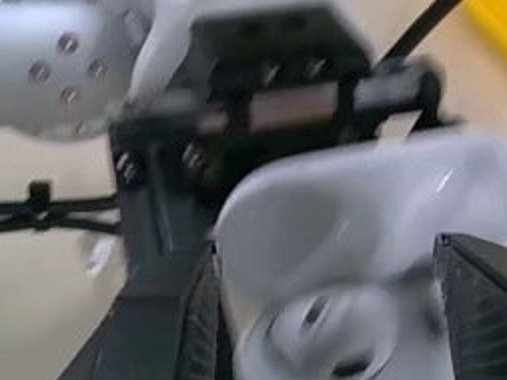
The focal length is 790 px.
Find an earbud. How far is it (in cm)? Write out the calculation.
Position in the image: (333, 335)
Edge pixels: (269, 338), (397, 338)
Span in the image = 397 - 269 = 128 px
Real span ≈ 2.1 cm
Distance from the camera = focal length · real span / span in the image = 790 · 2.1 / 128 = 13.0 cm
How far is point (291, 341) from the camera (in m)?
0.13
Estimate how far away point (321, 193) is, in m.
0.12
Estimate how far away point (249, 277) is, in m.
0.13
